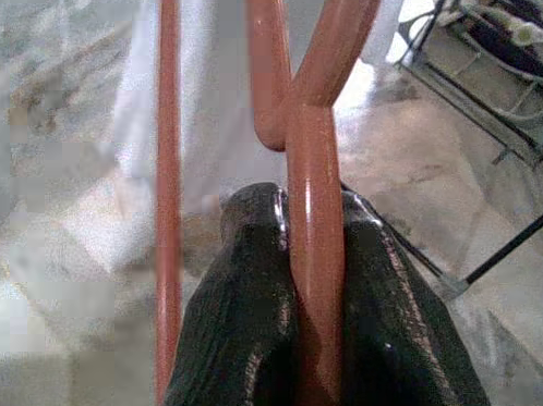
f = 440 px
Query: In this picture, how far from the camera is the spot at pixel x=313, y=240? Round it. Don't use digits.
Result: Seven centimetres.
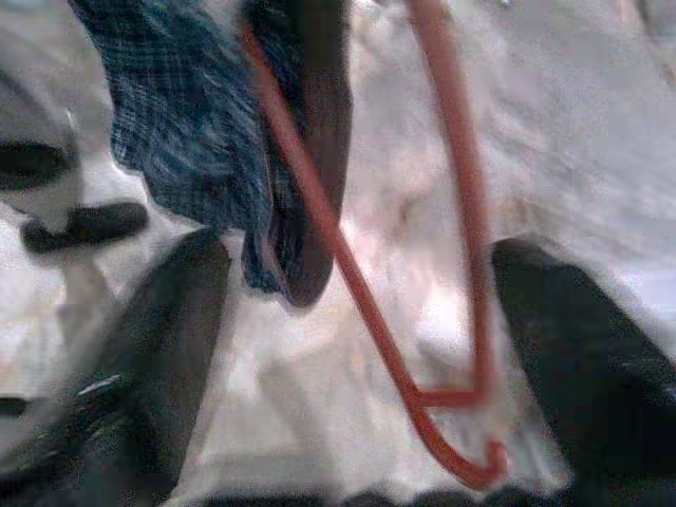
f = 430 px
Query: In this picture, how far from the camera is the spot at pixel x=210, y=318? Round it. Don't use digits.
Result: Nine centimetres.
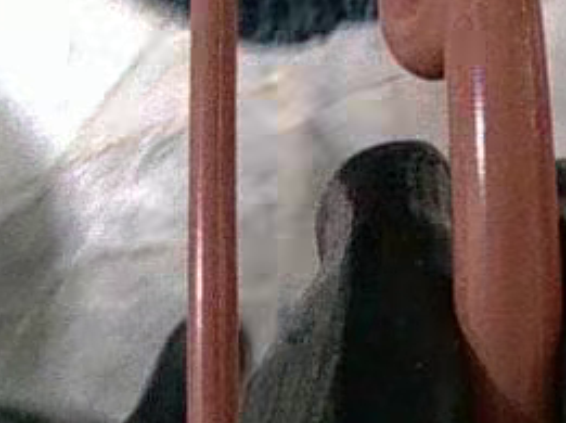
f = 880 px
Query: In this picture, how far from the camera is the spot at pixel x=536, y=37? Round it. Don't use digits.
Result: Seven centimetres.
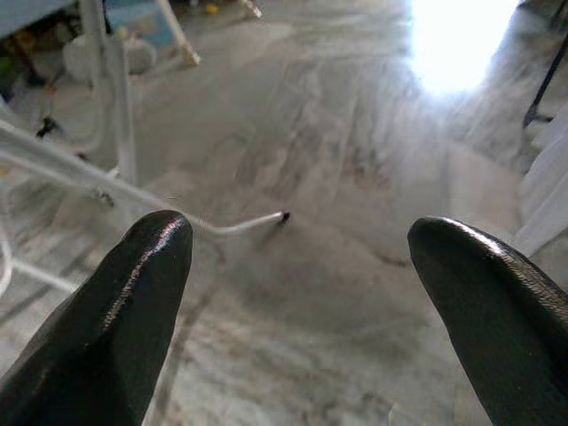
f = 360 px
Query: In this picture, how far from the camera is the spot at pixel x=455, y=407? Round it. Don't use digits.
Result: Sixty-seven centimetres.
